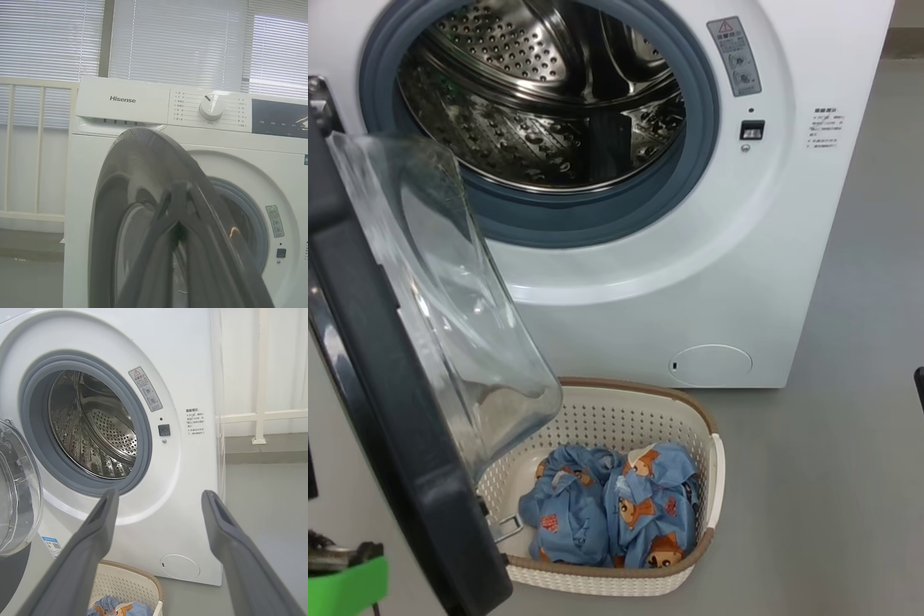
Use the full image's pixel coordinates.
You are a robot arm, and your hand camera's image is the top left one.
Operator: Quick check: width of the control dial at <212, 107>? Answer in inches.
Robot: 2.2
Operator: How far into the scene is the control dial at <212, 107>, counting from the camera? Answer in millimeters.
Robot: 449
